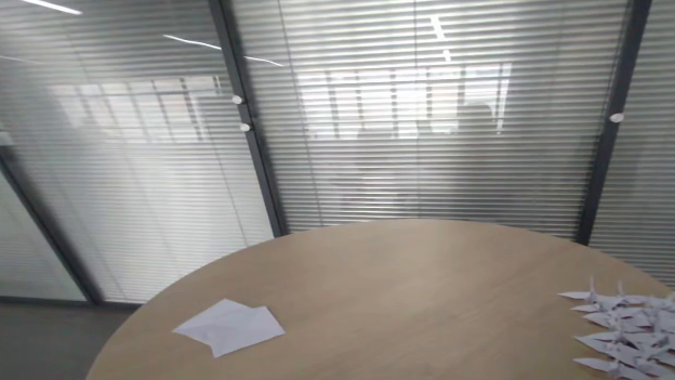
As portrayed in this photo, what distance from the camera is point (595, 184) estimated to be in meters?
0.954

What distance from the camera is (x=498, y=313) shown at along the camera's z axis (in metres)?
0.436

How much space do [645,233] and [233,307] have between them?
1.169 m

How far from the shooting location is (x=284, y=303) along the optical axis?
539mm

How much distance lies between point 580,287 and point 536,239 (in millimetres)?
239

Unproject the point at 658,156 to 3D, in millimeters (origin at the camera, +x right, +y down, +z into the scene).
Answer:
(923, -141, 873)

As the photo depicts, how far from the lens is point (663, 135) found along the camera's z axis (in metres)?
0.861

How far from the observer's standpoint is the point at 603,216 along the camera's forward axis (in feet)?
3.156

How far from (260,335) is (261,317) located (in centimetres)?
4.7

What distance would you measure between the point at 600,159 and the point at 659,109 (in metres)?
0.214

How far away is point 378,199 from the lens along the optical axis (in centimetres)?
221.9

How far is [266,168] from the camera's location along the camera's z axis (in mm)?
1318

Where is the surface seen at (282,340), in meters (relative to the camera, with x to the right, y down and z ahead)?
(-0.073, 0.264, 0.447)

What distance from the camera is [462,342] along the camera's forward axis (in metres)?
0.384

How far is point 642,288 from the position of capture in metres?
0.430

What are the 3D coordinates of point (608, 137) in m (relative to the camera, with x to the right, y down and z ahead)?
(0.773, -0.210, 0.907)
